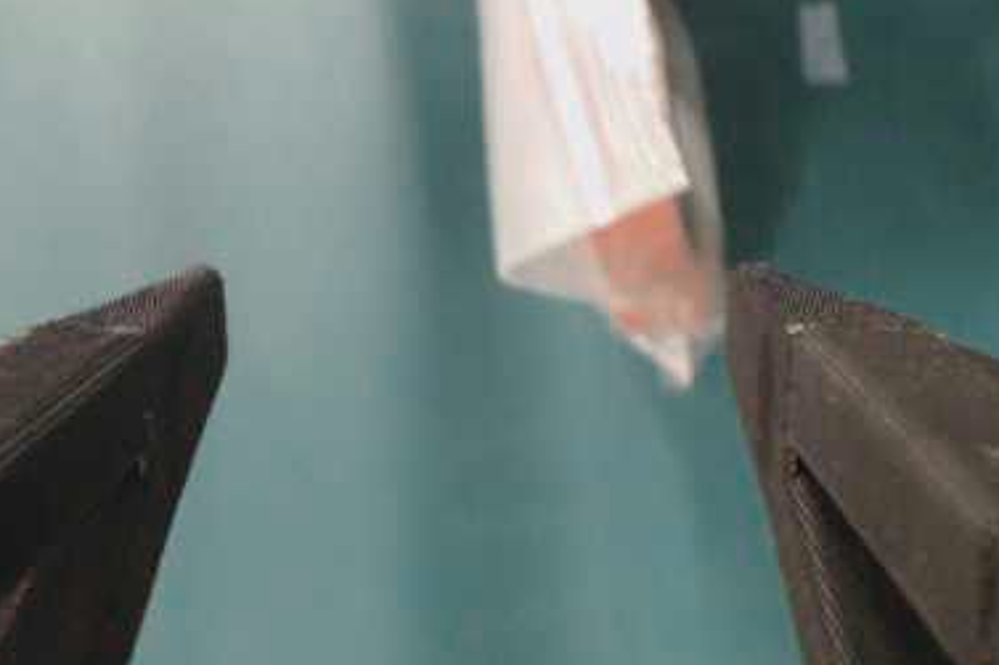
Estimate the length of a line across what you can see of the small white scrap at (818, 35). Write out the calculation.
True size: about 2.1 cm
Edges: (813, 0), (827, 86)
Size in pixels = sqrt((827 - 813)^2 + (86 - 0)^2) = 87 px
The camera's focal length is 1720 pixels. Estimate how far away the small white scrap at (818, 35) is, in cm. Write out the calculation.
Depth = focal length * true size / size in pixels = 1720 * 2.1 / 87 = 41.5 cm
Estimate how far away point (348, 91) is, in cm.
40.7
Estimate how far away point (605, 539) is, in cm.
37.5
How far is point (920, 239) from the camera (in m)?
0.38
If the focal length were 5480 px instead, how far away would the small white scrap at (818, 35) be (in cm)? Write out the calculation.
Depth = focal length * true size / size in pixels = 5480 * 2.1 / 87 = 132.3 cm
